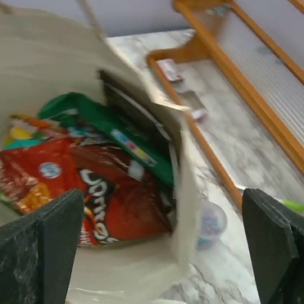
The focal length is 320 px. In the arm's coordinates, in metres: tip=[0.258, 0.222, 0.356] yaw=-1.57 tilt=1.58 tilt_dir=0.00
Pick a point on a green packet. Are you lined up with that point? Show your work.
Green packet: at (90, 113)
Where the gripper would land, going straight down: (131, 293)
Gap right in the picture: about -0.060 m
Gap up in the picture: about 0.180 m
Picture right, in the arm's axes = (cos(yaw), sin(yaw)) = (cos(-1.57), sin(-1.57)) = (0.001, -1.000)
Picture up, in the arm's axes = (-sin(yaw), cos(yaw)) = (1.000, 0.001)
Move = gap right * picture right + gap up * picture up = -0.060 * (0.001, -1.000) + 0.180 * (1.000, 0.001) = (0.180, 0.060) m
New position = tip + move = (0.258, 0.222) + (0.180, 0.060) = (0.438, 0.282) m
Distance to move = sqrt(0.180^2 + 0.060^2) = 0.190 m
Lined up (within 0.02 m)? 0.190 >= 0.02, so no
